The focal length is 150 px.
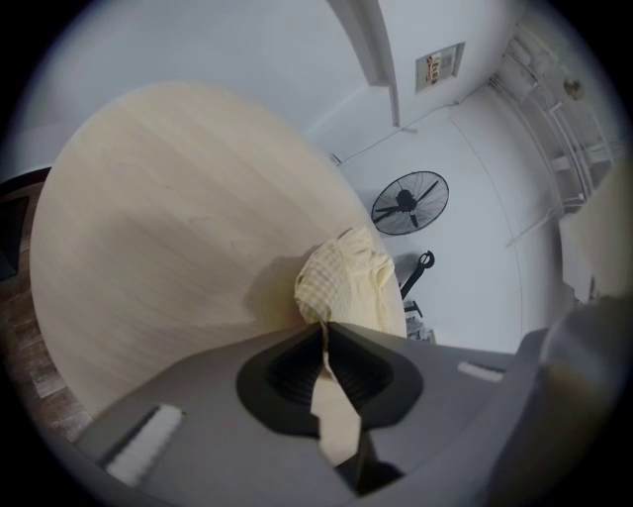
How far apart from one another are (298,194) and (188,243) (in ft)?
0.687

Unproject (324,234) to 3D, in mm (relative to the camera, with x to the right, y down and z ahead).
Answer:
(11, -32, 278)

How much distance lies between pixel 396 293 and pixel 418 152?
161.9cm

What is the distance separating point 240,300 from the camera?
11.1cm

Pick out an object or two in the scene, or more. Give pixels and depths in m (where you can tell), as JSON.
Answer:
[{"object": "floor fan", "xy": [409, 202], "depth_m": 1.188}, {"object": "yellow checked pants", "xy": [347, 283]}, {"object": "round wooden counter", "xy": [168, 219]}]

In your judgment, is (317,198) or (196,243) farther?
(317,198)

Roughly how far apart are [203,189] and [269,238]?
8.8cm

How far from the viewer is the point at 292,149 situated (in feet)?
1.167

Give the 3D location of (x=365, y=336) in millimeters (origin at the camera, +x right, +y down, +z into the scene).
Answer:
(26, 48, 76)

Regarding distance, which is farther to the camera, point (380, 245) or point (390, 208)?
point (390, 208)

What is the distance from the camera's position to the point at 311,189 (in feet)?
1.056

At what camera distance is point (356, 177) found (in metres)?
1.621

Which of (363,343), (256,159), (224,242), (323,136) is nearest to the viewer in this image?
(363,343)

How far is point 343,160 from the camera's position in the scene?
1.526 meters

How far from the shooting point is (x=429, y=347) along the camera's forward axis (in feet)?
0.189

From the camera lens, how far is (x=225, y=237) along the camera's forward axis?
0.406 ft

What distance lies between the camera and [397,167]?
4.610ft

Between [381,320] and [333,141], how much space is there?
1509mm
